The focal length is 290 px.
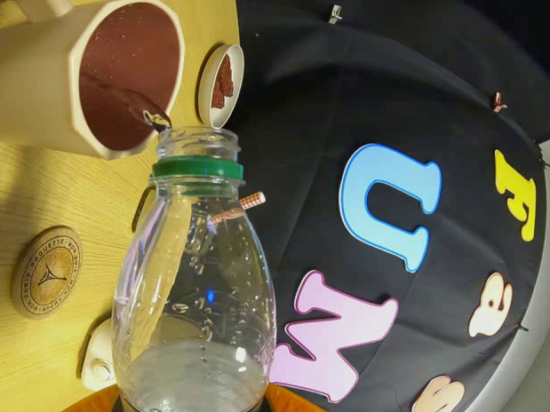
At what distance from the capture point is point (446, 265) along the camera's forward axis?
702mm

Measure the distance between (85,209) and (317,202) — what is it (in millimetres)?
515

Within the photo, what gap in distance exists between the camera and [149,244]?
0.273 feet

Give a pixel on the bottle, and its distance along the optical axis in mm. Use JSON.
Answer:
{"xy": [194, 312], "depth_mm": 77}

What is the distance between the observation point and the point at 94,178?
0.899 feet

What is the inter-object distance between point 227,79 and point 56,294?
0.530 metres

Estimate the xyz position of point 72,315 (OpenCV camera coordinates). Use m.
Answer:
(-0.206, 0.125, 0.226)

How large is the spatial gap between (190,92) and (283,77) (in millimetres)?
423

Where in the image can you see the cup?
(71, 77)

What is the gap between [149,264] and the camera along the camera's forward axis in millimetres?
80

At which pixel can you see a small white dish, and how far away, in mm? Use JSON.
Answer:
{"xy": [222, 83], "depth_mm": 531}

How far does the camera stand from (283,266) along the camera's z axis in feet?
2.092

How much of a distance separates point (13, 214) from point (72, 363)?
216mm

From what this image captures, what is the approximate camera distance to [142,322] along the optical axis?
74mm

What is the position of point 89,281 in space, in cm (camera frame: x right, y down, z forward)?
(-20.2, 9.1, 26.2)

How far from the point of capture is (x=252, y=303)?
8.6 cm

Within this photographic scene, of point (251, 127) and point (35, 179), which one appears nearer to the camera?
point (35, 179)

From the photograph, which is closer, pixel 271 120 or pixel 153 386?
pixel 153 386

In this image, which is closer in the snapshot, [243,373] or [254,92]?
[243,373]

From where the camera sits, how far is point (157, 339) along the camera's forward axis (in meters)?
0.073

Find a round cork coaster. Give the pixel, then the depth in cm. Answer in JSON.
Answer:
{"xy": [46, 273], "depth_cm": 19.0}
